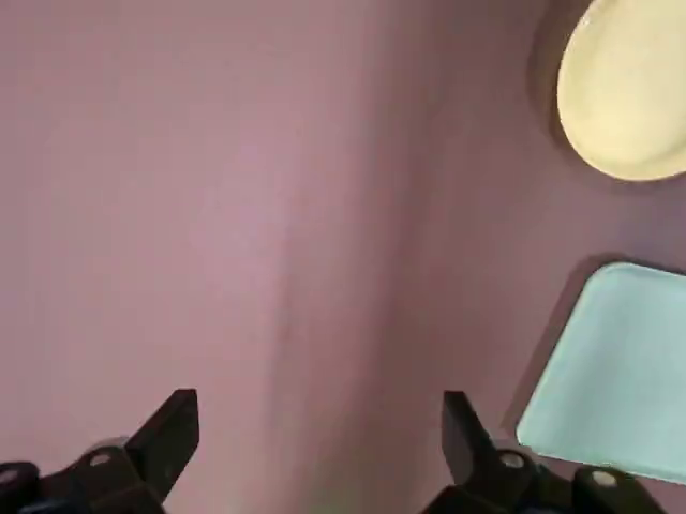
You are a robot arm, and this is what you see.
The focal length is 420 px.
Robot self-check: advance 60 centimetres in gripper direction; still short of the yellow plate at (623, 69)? No
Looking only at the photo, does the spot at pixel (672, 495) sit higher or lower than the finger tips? Lower
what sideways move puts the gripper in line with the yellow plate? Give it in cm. right: 25.7
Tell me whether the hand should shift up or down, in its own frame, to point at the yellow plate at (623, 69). up
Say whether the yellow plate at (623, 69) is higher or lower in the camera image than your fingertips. Higher
